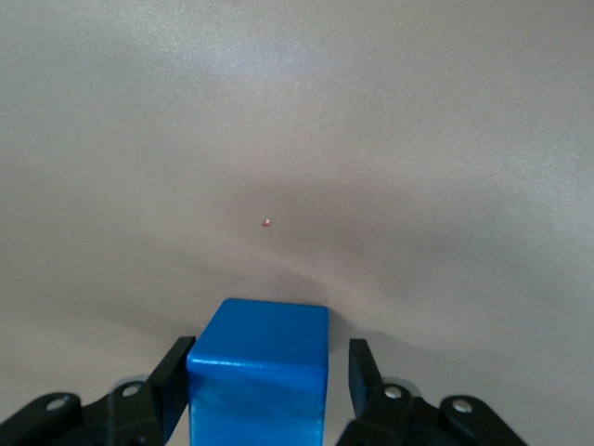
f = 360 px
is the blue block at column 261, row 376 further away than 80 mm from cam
Yes.

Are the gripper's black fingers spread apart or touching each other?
The black fingers are spread apart.

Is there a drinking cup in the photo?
No

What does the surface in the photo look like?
Plain, smooth and greyish

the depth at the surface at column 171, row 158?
158 mm.

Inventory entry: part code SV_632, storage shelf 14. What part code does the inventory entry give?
SV_632

